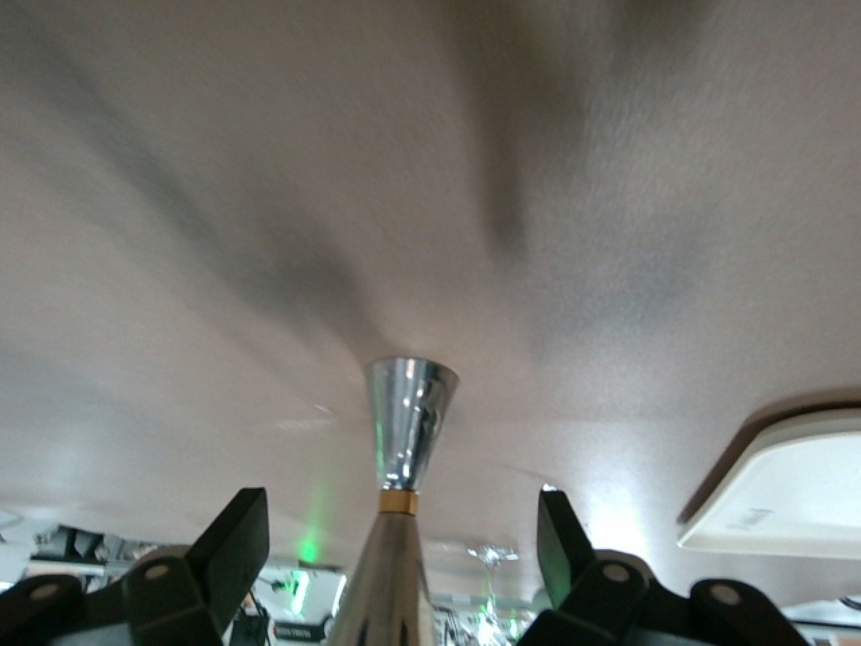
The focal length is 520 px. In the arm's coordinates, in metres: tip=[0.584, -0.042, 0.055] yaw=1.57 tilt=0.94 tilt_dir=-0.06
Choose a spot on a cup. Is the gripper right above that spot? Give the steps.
Cup: at (405, 446)
Spot straight below the gripper: (418, 350)
Gap right in the picture: about -0.003 m
Gap up in the picture: about -0.024 m
Picture right, in the arm's axes = (cos(yaw), sin(yaw)) = (cos(1.57), sin(1.57)) = (0.001, 1.000)
Picture up, in the arm's axes = (-sin(yaw), cos(yaw)) = (-1.000, 0.001)
Move = gap right * picture right + gap up * picture up = -0.003 * (0.001, 1.000) + (-0.024) * (-1.000, 0.001) = (0.024, -0.003) m
New position = tip + move = (0.584, -0.042) + (0.024, -0.003) = (0.608, -0.045) m
Length of the move = sqrt(0.024^2 + (-0.003)^2) = 0.024 m
Lined up (within 0.02 m)? 0.024 >= 0.02, so no
